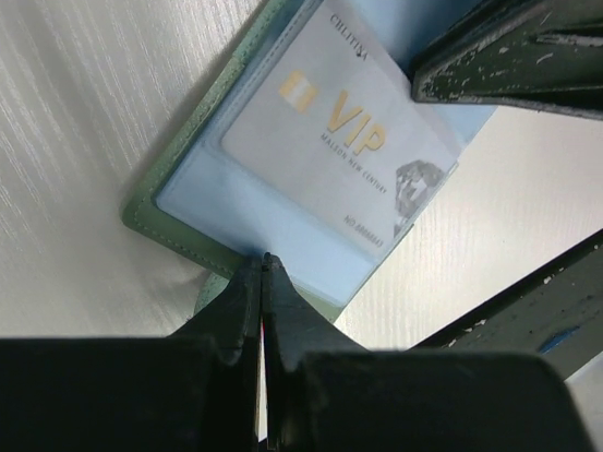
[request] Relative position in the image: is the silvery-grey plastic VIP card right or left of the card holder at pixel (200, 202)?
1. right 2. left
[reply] 1
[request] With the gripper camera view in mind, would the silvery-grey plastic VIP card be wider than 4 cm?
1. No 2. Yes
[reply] 2
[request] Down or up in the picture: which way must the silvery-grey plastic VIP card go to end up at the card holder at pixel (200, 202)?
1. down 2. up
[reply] 1
